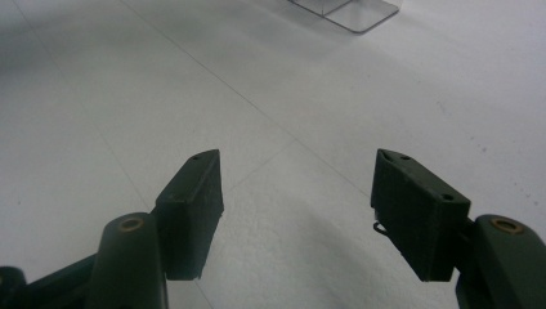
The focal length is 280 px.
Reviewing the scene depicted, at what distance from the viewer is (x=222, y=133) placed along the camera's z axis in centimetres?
18.5

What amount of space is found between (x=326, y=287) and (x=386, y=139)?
0.094m

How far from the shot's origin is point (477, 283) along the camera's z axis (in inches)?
2.43

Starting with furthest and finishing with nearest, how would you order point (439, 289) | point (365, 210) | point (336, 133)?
point (336, 133) > point (365, 210) > point (439, 289)

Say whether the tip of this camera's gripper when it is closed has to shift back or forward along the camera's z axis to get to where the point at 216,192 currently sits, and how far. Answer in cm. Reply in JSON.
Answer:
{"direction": "back", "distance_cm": 1.8}

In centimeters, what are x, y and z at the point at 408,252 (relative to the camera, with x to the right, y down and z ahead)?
(4.0, 2.9, 8.2)

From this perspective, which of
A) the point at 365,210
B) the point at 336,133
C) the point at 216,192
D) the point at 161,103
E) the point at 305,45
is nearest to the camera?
the point at 216,192

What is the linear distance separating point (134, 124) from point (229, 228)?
109 millimetres

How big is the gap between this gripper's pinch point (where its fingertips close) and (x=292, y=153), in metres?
0.058

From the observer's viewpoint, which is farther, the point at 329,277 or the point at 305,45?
the point at 305,45

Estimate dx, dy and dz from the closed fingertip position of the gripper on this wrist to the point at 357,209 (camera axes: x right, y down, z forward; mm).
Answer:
(35, 22, 34)

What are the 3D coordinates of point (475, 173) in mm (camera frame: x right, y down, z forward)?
(111, 10, 152)

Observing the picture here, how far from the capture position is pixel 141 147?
18.4 centimetres

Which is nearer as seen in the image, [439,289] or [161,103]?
[439,289]

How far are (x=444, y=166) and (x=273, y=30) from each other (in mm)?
179

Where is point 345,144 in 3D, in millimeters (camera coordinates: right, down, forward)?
(45, -6, 171)

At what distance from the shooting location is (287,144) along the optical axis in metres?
0.175

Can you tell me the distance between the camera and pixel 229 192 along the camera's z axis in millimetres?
159

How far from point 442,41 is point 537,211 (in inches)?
5.69

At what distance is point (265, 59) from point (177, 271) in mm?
189

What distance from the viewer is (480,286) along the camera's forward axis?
60mm

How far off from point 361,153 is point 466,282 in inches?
4.15

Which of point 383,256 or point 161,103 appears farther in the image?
point 161,103

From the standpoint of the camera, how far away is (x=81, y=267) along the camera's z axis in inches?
2.42

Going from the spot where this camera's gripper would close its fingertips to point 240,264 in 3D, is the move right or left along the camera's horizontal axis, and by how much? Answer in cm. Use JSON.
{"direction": "left", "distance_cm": 2.4}

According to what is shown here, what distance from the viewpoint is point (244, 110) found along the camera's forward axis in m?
0.195

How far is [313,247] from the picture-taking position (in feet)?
0.448
